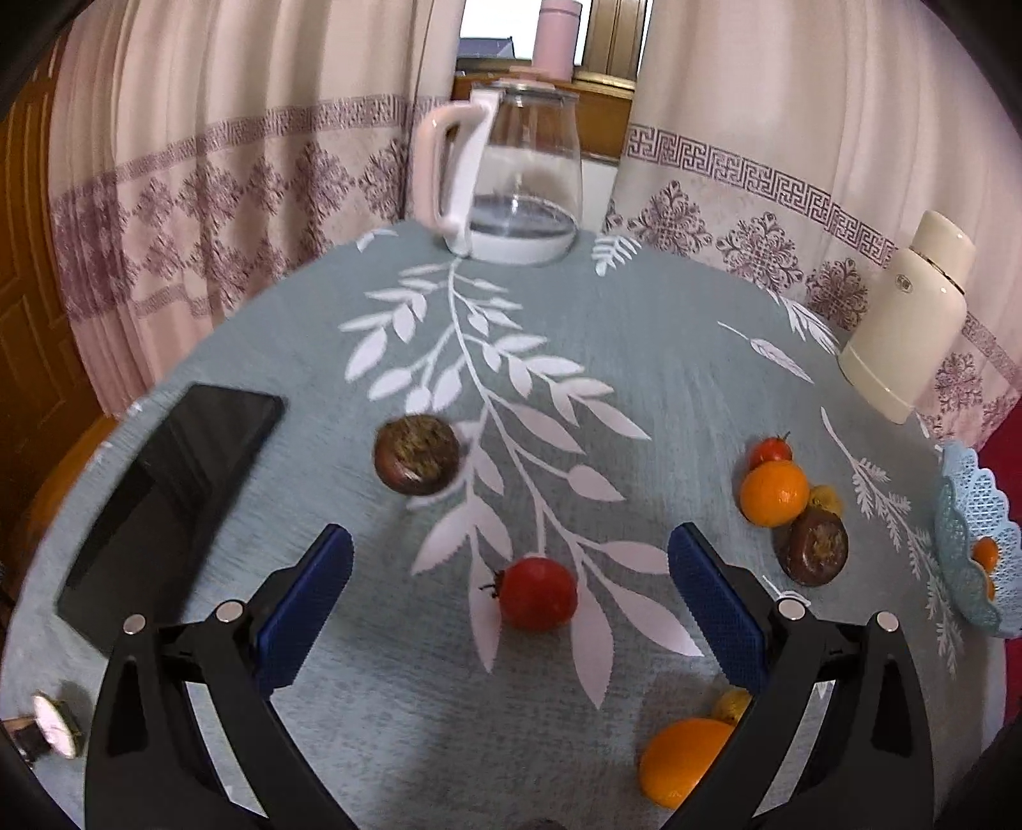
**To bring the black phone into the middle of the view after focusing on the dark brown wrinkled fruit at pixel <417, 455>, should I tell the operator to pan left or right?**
left

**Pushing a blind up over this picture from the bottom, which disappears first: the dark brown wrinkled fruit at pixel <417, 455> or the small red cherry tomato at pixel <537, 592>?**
the small red cherry tomato

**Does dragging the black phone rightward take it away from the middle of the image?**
no

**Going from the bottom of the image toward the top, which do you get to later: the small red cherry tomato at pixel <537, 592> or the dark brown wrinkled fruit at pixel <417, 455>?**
the dark brown wrinkled fruit

